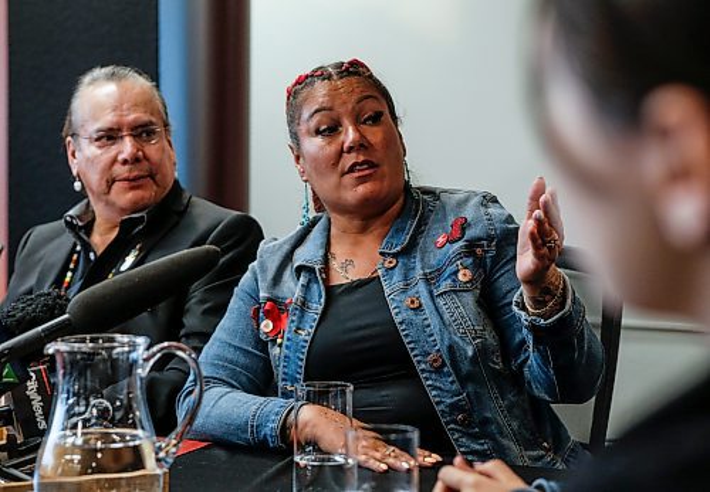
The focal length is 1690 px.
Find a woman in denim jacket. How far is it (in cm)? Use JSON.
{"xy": [399, 304], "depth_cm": 256.4}
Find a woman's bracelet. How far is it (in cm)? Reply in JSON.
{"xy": [550, 298], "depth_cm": 233.4}
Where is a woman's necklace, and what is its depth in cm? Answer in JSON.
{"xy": [345, 268], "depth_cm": 267.6}
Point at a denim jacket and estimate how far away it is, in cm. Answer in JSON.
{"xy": [433, 328], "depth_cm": 252.6}
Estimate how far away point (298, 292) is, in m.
2.623
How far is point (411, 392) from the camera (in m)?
2.527
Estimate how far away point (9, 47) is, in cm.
369.4
